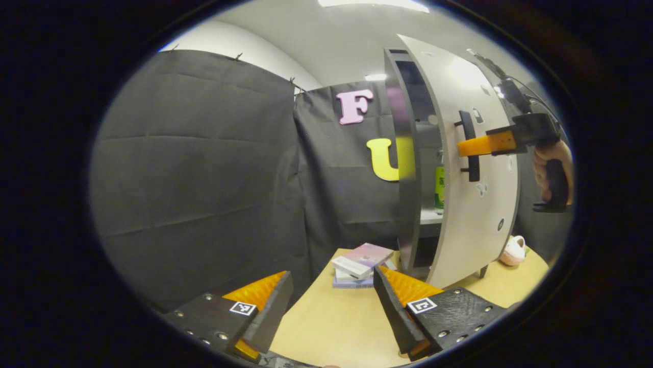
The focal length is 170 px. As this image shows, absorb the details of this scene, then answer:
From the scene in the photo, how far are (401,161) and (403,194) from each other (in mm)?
145

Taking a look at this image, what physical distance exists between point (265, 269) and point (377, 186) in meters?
0.89

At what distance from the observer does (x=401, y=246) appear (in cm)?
54.5

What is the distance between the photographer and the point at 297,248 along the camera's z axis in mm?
1025

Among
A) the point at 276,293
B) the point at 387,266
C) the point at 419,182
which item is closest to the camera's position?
the point at 276,293

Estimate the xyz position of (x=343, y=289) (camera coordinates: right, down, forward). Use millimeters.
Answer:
(63, 467, 525)

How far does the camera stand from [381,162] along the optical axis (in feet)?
3.29

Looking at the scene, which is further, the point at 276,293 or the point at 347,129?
the point at 347,129

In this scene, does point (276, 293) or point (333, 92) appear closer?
point (276, 293)

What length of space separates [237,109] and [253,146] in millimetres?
279

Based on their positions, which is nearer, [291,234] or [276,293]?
[276,293]

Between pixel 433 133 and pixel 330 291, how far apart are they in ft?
2.84

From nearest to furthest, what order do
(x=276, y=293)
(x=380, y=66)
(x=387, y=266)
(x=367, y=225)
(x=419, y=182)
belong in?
(x=276, y=293) → (x=419, y=182) → (x=387, y=266) → (x=367, y=225) → (x=380, y=66)

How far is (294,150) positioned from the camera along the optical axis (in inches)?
44.42

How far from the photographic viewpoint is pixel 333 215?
1.07 m

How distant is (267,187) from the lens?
2.940ft

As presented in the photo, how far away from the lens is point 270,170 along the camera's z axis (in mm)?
932

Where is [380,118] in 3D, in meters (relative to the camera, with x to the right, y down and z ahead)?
(0.381, -0.544, 1.037)

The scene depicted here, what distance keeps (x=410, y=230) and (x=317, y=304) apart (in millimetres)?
437

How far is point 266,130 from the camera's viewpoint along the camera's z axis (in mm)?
915

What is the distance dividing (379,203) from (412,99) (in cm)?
70.7

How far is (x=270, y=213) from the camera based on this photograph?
896mm

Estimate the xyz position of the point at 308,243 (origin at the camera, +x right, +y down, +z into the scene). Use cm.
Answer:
(-13.9, 48.3, 112.8)
